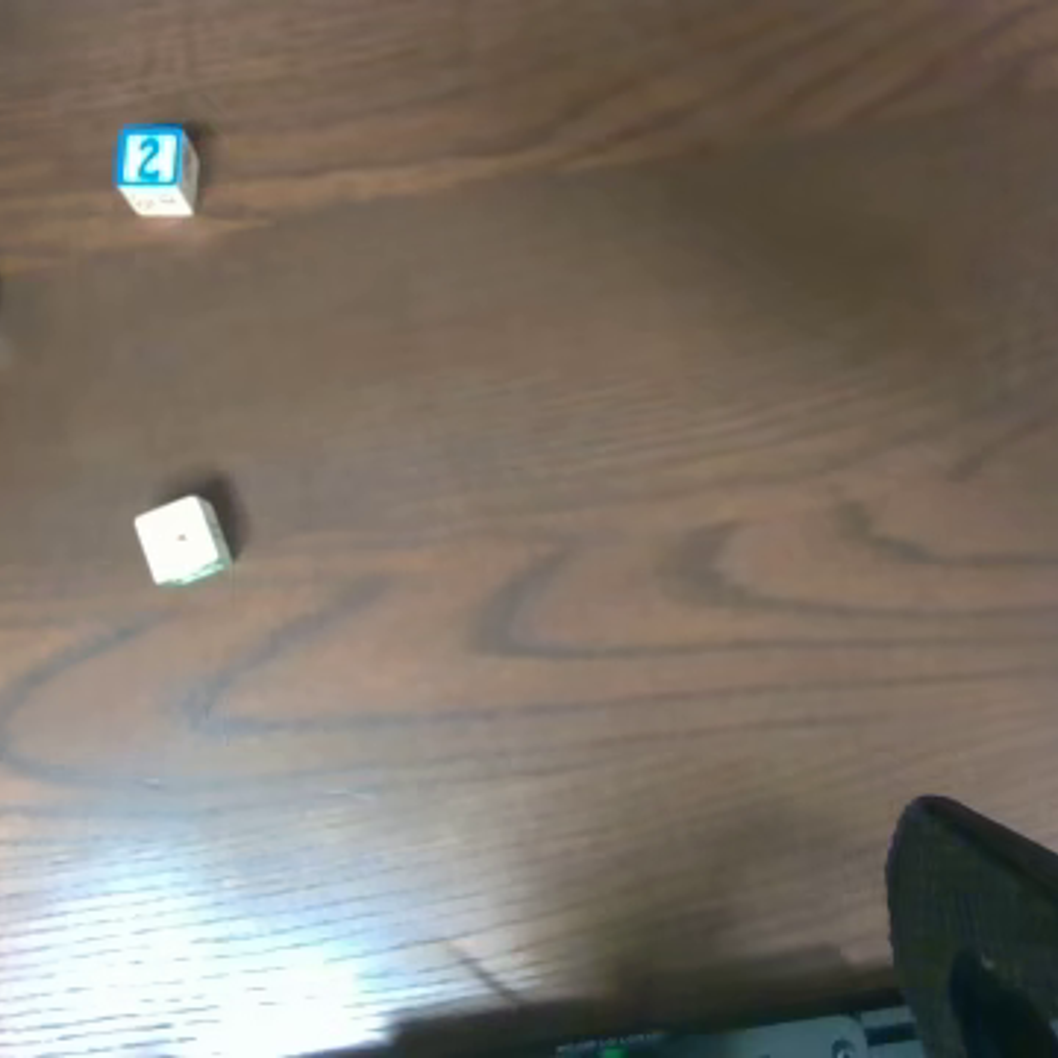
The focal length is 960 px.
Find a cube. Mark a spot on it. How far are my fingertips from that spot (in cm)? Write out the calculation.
Where the fingertips would meet: at (406, 875), depth ≈ 9.5 cm
Cube: at (177, 530), depth ≈ 41.6 cm
Forward = object depth - fingertip depth = 41.6 - 9.5 = 32.1 cm
Right of the fingertips ≈ -10.0 cm
Down from the fingertips ≈ -3.2 cm
Straight-line distance = √(forward² + right² + down²) = √(32.1² + (-10.0)² + (-3.2)²) = 33.8 cm
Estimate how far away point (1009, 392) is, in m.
0.433
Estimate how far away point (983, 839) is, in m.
0.080
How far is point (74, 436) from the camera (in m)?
0.455
